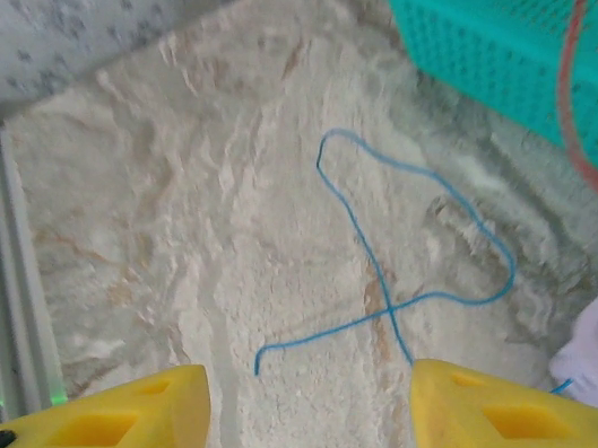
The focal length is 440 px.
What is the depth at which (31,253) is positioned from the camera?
345 mm

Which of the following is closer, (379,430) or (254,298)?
(379,430)

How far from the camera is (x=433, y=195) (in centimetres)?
29.7

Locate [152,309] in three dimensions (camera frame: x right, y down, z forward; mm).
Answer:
(-100, 58, 301)

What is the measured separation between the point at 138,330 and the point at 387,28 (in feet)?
1.03

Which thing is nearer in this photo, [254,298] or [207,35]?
[254,298]

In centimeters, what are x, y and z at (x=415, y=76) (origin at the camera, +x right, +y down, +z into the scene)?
(9.2, -11.7, 34.6)

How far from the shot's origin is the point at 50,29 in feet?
1.44

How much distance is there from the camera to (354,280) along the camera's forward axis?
28.1cm

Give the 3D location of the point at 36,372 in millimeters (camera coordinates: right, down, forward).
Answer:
(-177, 101, 300)

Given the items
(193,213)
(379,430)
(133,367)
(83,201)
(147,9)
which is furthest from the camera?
(147,9)

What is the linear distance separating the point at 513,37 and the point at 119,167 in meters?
0.30

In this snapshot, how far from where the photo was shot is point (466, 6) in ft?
0.73

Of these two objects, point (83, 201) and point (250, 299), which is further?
point (83, 201)

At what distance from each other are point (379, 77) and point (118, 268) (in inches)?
9.84

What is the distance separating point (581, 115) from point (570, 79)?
43 millimetres

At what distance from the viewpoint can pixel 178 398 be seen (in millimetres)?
77

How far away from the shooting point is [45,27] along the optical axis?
1.425 feet

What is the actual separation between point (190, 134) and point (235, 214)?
93mm

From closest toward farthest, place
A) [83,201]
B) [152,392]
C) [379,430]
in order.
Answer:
[152,392] → [379,430] → [83,201]

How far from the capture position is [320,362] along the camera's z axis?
0.26 metres

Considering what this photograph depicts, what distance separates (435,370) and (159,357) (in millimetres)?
239

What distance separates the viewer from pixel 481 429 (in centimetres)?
6.4
